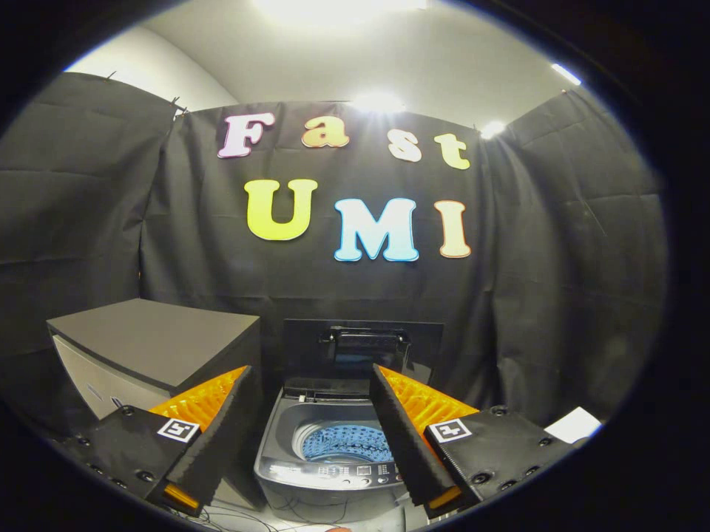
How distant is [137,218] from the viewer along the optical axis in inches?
28.13

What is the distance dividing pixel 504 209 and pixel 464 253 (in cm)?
40.3

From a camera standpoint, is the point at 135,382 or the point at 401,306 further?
the point at 401,306

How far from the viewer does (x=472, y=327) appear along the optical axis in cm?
109.6

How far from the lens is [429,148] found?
114.9cm

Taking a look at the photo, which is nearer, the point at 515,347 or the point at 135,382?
the point at 135,382

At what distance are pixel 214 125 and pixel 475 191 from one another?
57.44 inches

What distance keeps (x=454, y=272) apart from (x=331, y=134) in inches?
38.90

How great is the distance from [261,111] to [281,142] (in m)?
0.304

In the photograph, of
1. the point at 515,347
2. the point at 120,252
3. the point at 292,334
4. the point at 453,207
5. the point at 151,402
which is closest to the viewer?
the point at 151,402

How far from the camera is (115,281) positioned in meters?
0.611

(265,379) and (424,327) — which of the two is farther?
(265,379)

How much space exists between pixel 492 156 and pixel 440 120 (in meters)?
0.415

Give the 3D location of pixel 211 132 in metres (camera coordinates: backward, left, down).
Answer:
(-0.912, 0.703, -0.824)

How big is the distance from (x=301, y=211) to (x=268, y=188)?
0.662 ft

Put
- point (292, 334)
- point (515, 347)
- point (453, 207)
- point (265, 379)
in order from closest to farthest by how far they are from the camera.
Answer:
1. point (292, 334)
2. point (515, 347)
3. point (265, 379)
4. point (453, 207)

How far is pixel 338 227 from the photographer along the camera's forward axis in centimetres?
104.7

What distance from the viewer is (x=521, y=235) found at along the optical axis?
3.300 ft

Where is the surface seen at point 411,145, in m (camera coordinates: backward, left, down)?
(-1.132, -0.328, -0.737)

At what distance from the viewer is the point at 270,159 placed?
1.018 meters

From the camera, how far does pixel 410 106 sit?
186.2 cm

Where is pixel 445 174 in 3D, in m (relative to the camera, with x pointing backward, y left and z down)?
(-1.141, -0.496, -0.557)

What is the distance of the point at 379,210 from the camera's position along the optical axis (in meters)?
1.068
